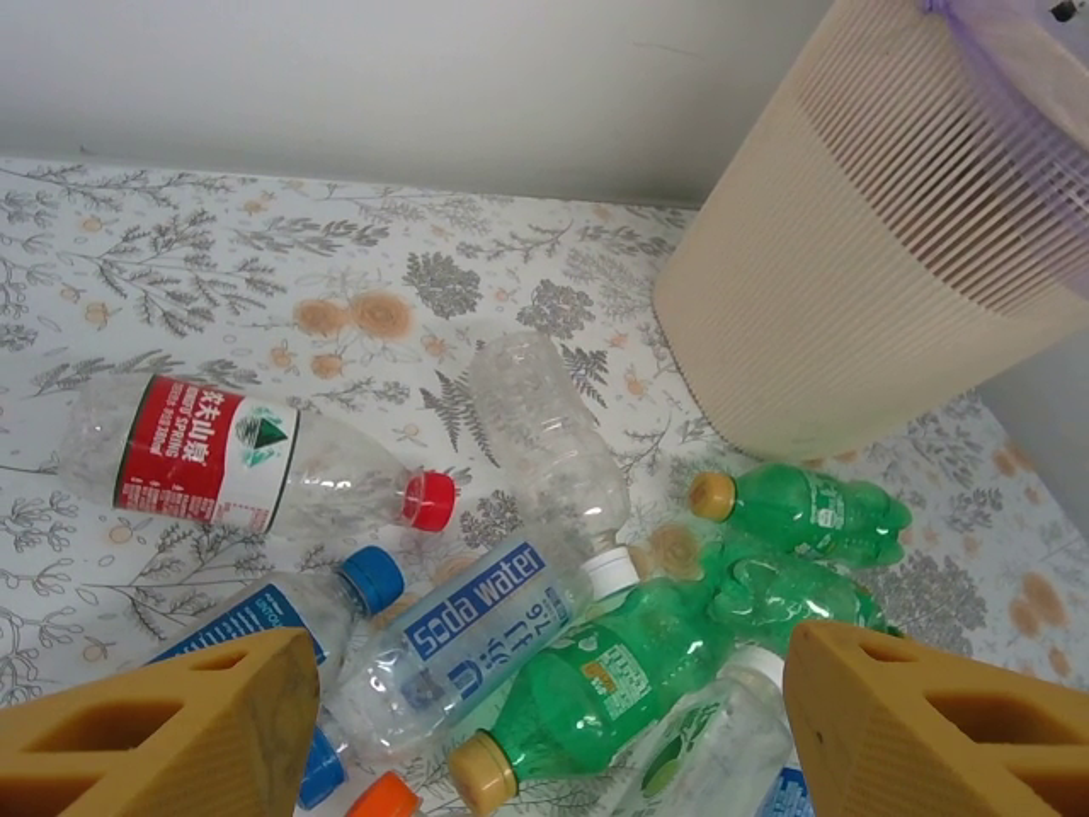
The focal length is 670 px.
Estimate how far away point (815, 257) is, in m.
0.40
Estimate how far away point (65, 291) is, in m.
0.37
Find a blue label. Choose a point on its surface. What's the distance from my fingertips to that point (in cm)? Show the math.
Where the fingertips would meet: at (550, 658), depth: about 9.3 cm
Blue label: at (451, 617), depth: about 30.0 cm
Forward = object depth - fingertip depth = 30.0 - 9.3 = 20.7 cm
Right of the fingertips: about -4.0 cm
Down from the fingertips: about 5.8 cm
Distance = sqrt(forward^2 + right^2 + down^2) = sqrt(20.7^2 + (-4.0)^2 + 5.8^2) = 21.9 cm
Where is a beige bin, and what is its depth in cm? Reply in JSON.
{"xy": [872, 262], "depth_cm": 37.3}
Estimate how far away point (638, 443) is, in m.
0.48
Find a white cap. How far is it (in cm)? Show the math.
Pixel: (610, 571)
Edge pixels: (591, 580), (632, 562)
Apparent span = sqrt((632 - 591)^2 + (580 - 562)^2) = 45 px
Physical span: about 2.5 cm
Depth = focal length * physical span / apparent span = 670 * 2.5 / 45 = 37.2 cm
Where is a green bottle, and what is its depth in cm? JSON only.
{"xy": [803, 511], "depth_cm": 42.7}
